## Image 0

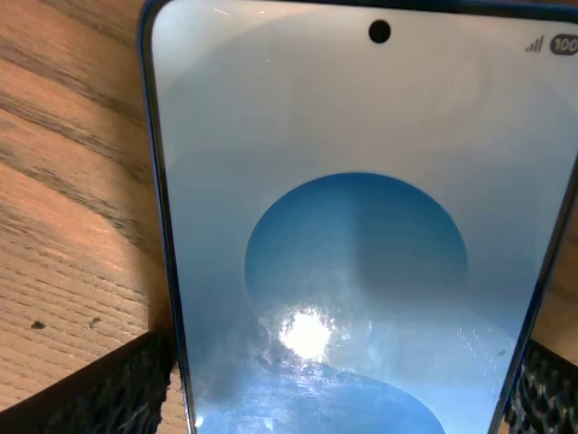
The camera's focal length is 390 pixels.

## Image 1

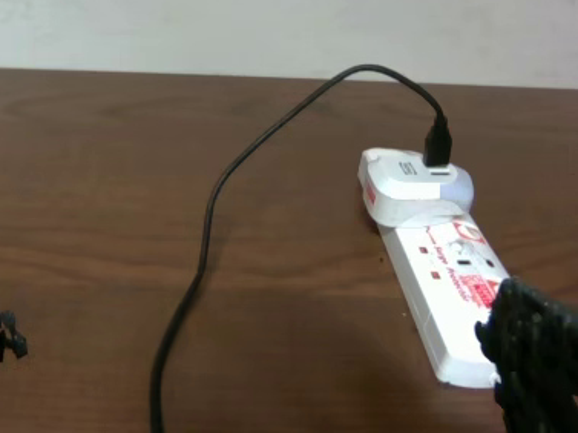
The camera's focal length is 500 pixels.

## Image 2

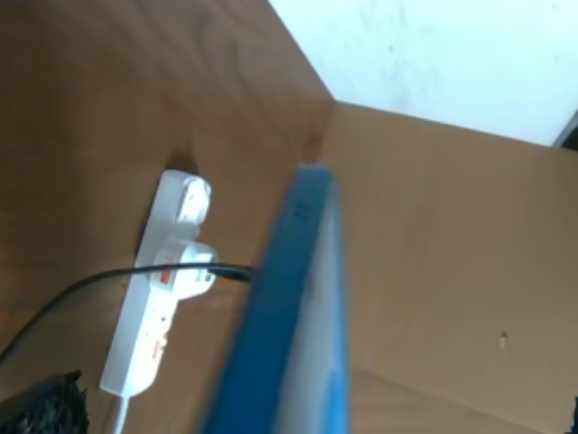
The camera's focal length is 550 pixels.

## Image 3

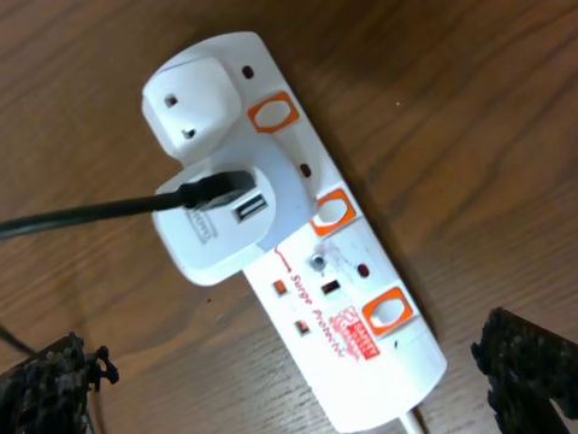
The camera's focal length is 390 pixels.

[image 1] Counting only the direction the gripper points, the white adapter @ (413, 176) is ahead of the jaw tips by 23 cm.
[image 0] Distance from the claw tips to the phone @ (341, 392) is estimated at 1 cm.
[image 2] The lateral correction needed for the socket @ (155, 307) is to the left.
